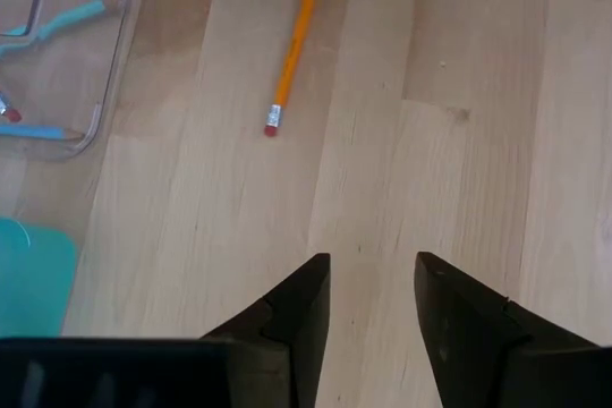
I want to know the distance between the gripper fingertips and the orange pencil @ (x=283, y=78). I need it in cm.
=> About 17.8cm.
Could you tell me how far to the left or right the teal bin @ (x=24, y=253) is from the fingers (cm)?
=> Left: 17.2cm.
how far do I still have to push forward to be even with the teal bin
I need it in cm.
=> About 6.9cm.
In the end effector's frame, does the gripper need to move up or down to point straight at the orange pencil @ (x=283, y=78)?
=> Up.
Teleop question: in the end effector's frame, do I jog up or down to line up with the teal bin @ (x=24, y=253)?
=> Down.
